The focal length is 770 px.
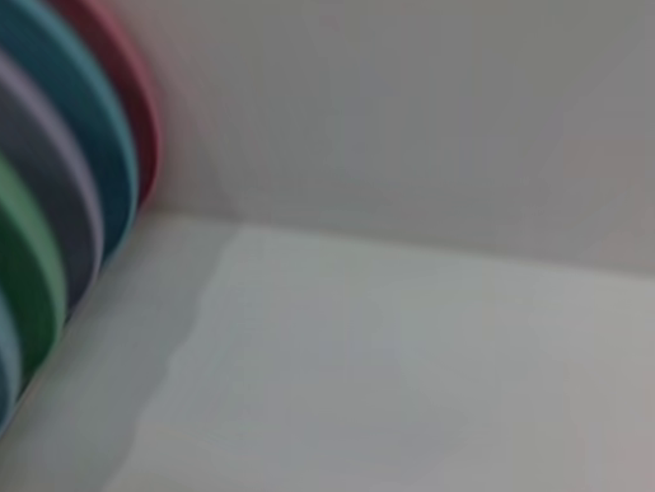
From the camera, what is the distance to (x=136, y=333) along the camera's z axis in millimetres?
408

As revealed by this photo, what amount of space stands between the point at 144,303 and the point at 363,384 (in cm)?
13.1

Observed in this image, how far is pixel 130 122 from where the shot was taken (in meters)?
0.376

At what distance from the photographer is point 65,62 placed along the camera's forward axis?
33.2cm

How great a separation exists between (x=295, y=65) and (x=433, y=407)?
17.2 cm

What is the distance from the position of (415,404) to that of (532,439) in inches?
2.15

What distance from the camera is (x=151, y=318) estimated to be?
0.414m

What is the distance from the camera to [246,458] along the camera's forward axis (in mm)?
355

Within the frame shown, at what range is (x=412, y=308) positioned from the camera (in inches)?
15.93

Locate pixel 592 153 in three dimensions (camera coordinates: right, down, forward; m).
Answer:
(0.124, -0.044, 0.363)

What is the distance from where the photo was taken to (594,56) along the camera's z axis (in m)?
0.329

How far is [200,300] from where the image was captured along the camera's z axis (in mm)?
419

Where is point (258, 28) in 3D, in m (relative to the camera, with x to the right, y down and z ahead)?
(-0.031, -0.097, 0.345)

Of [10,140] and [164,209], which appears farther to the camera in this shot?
[164,209]

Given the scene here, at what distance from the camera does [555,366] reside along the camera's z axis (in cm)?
37.5

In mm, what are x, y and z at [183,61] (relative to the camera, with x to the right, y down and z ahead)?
(-69, -88, 369)

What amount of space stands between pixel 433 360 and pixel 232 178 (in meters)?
0.146

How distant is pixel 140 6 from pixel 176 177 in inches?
4.16

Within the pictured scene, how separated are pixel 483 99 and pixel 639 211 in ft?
0.334
